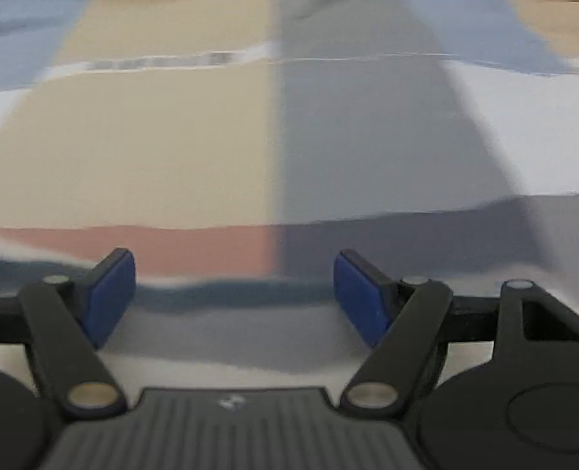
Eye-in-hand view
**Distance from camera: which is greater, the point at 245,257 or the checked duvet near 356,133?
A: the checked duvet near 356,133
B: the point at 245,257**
A

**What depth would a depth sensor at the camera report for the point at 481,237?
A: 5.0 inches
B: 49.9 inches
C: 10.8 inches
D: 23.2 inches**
C

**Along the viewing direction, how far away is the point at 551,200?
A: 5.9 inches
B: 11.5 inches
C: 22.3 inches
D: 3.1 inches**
B

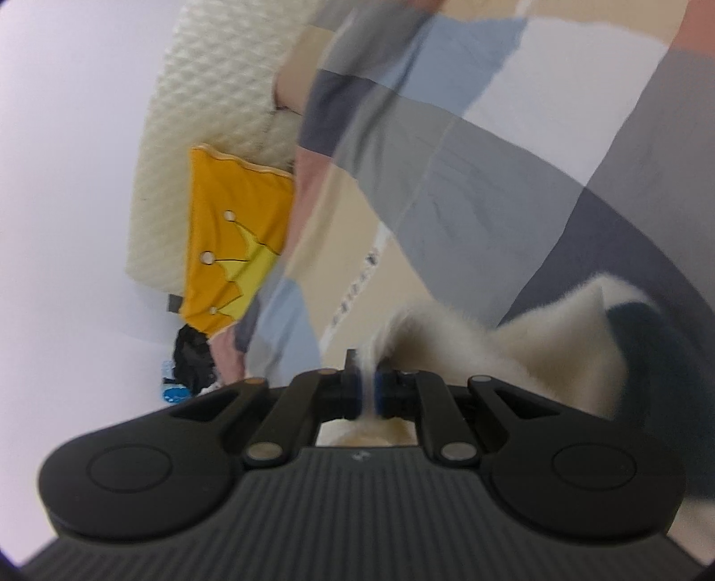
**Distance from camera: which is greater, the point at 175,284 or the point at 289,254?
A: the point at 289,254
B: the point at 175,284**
B

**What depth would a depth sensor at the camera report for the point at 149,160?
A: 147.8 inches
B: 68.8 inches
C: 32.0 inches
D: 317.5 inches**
C

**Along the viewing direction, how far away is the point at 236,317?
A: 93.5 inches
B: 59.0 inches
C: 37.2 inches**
C

